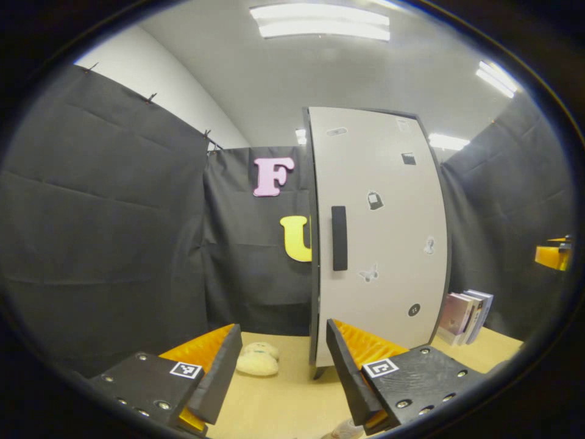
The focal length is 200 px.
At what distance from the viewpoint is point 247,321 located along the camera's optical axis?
3.552 ft

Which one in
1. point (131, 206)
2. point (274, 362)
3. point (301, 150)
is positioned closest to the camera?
point (274, 362)

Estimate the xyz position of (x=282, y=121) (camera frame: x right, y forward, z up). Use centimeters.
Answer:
(-12.5, 265.8, 172.2)

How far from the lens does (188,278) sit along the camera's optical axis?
40.21 inches

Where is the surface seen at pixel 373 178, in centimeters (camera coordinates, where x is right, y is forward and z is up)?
(25.9, 56.8, 14.4)

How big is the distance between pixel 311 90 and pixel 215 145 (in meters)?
1.54

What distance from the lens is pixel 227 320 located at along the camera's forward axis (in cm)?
108.9

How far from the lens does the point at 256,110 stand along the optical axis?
2441mm

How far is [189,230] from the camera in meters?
1.13

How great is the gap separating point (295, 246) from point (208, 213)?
0.65 m

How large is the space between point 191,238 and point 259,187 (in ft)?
2.03

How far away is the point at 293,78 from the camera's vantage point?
1.82m

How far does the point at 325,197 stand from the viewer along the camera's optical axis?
1.812 feet

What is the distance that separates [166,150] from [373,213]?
1252mm

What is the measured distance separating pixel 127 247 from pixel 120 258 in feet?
0.24

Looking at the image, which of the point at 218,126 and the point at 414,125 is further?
the point at 218,126

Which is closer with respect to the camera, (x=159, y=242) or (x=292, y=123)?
(x=159, y=242)

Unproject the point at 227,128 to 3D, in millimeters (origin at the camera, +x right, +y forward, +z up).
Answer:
(-882, 2355, 1448)

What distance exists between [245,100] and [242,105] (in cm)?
12.0

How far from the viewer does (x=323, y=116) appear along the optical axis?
59.7 centimetres

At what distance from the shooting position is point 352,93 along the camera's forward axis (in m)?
1.92

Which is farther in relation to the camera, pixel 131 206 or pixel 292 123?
pixel 292 123

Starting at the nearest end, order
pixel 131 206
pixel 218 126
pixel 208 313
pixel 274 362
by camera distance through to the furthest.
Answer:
pixel 274 362, pixel 131 206, pixel 208 313, pixel 218 126
